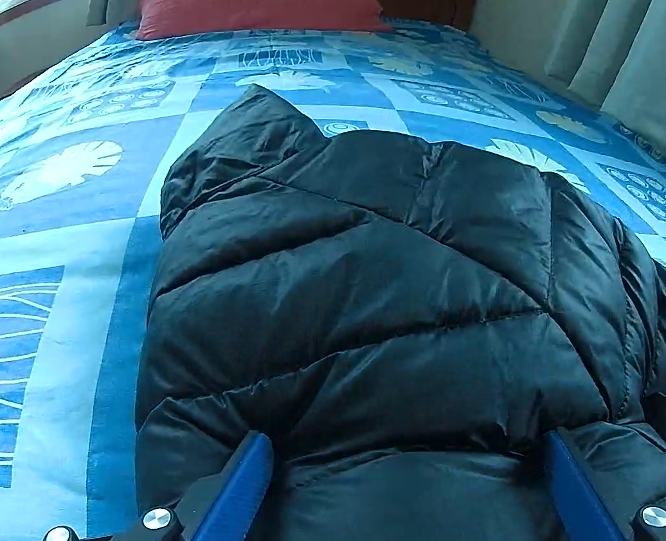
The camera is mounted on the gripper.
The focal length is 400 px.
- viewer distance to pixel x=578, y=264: 4.6 in.
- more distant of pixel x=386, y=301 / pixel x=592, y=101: Pixel x=592, y=101.
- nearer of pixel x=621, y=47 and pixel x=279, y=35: Pixel x=621, y=47.
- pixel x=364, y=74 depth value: 23.8 in.
